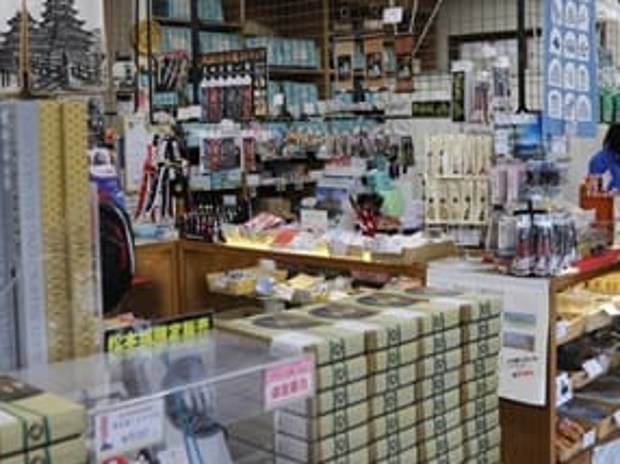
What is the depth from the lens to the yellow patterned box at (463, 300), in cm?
162.3
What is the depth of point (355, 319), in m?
1.429
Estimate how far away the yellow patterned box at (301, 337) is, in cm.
135.7
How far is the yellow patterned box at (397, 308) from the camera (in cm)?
152.4
